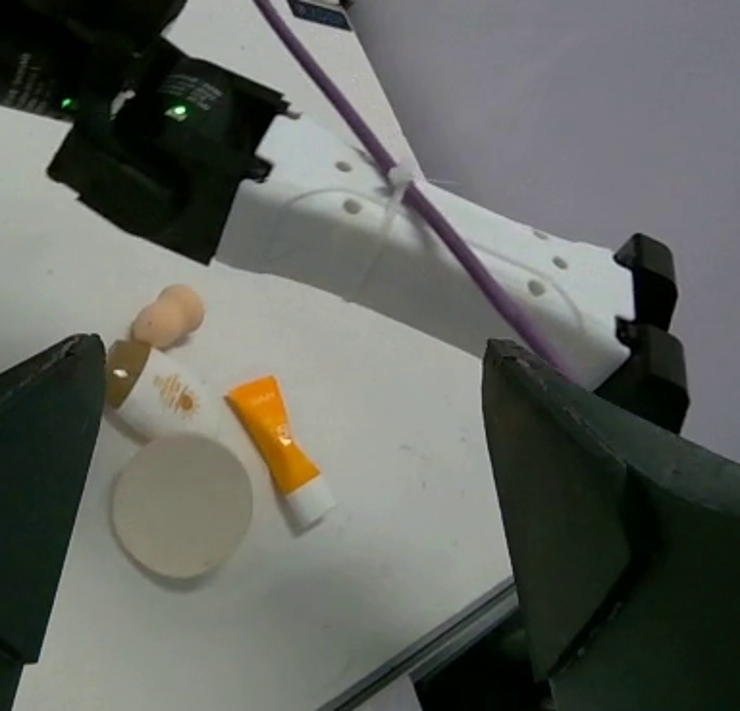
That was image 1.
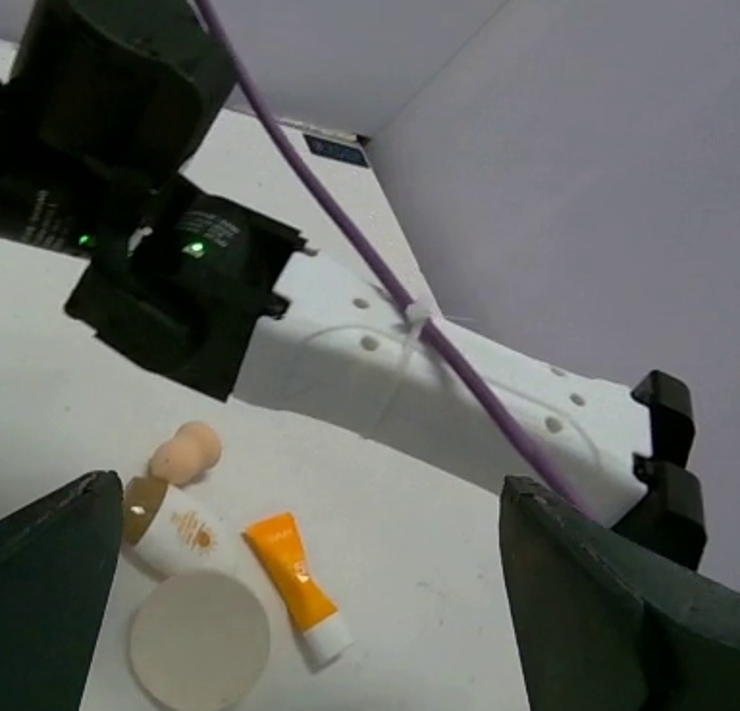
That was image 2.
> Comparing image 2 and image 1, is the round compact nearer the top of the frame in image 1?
yes
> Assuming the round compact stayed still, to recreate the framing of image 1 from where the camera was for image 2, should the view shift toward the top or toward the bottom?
toward the bottom
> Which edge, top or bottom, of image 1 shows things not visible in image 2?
bottom
